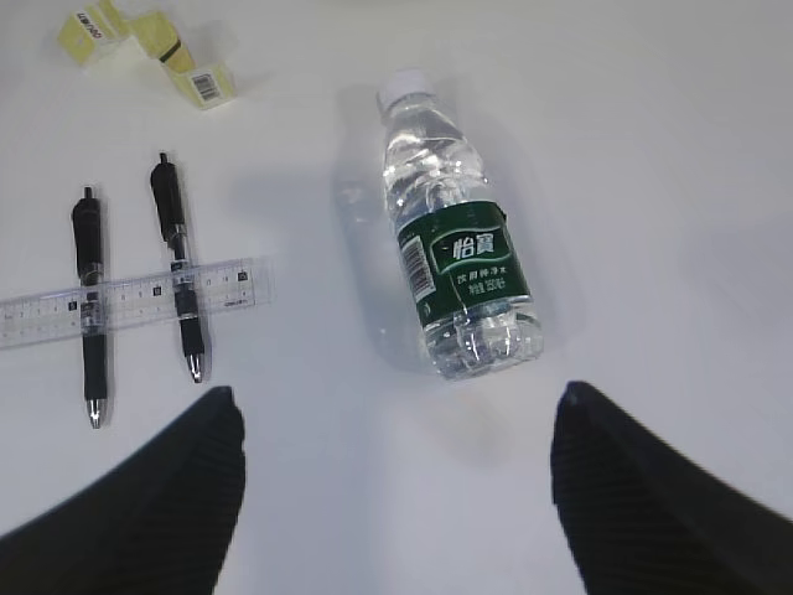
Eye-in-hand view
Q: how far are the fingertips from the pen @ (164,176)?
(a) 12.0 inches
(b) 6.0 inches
(a) 12.0 inches
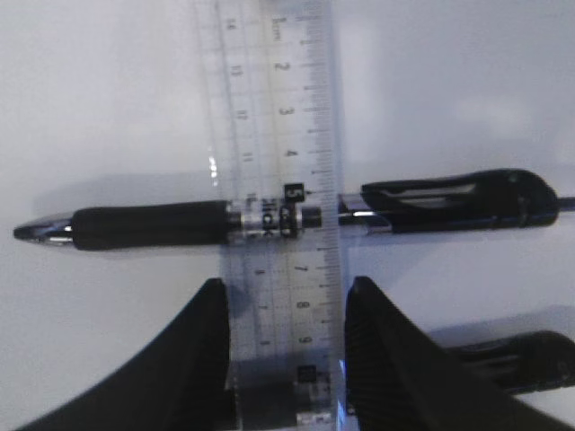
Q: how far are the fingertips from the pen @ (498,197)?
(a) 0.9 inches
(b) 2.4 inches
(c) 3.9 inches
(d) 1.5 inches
(b) 2.4 inches
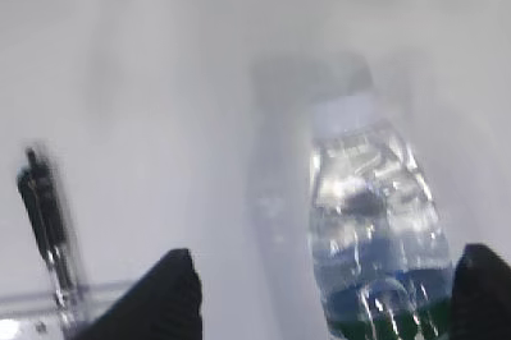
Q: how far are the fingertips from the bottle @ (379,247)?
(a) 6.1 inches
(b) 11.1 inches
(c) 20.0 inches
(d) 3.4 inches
(a) 6.1 inches
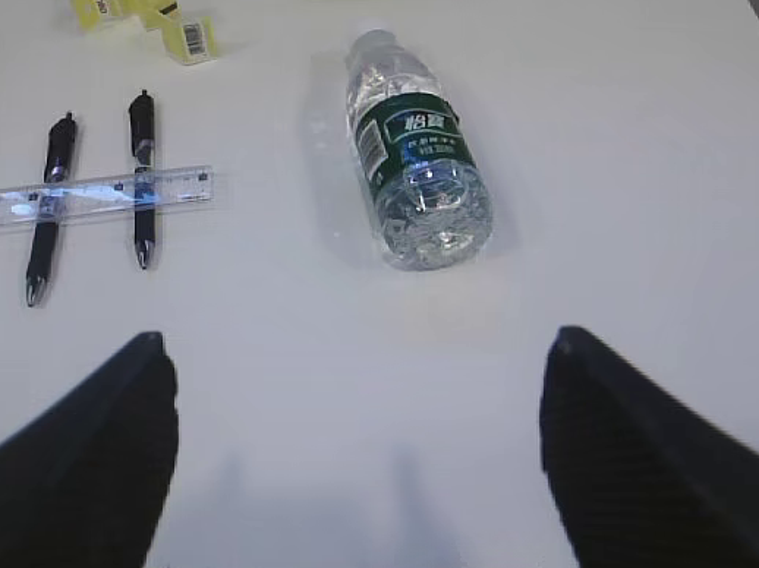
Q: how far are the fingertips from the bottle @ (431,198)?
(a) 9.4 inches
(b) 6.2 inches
(a) 9.4 inches
